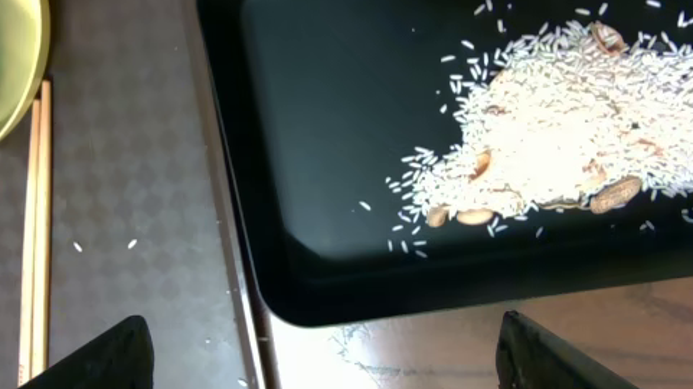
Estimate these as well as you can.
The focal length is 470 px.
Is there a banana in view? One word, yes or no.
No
Of the two, point (35, 352) and point (5, 26), which one is farther back? Answer in a sentence.
Of point (35, 352) and point (5, 26), the more remote from the camera is point (35, 352).
Find the distance between point (115, 170) and the camera. Tell me briefly.
The distance between the lens and point (115, 170) is 265 mm.
I'm checking: the black tray at pixel (320, 143) further than 330 mm from the camera? Write 1 for yes and 0 for no.
0
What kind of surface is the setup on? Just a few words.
A brown wooden surface
Checking: how far is point (333, 310) from my camera right now? Answer in a sentence.
From where the picture was taken, point (333, 310) is about 249 mm away.
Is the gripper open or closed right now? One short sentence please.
The gripper is open.
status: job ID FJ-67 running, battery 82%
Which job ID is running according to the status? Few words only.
Job FJ-67
